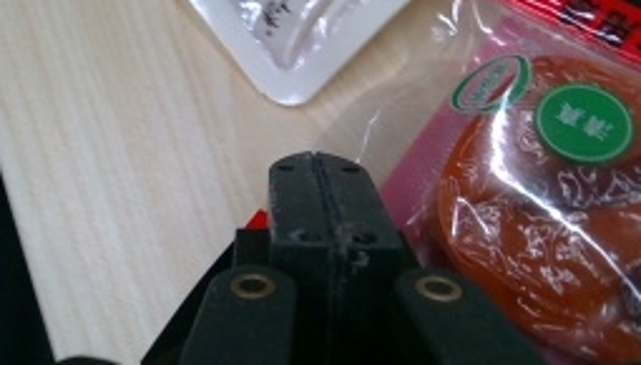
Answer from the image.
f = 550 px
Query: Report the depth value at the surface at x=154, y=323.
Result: 12.1 centimetres
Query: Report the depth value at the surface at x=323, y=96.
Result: 13.9 centimetres
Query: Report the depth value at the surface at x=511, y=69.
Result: 12.2 centimetres
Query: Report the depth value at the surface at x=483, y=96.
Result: 12.0 centimetres
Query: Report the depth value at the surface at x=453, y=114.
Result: 12.2 centimetres
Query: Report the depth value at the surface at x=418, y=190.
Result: 10.4 centimetres
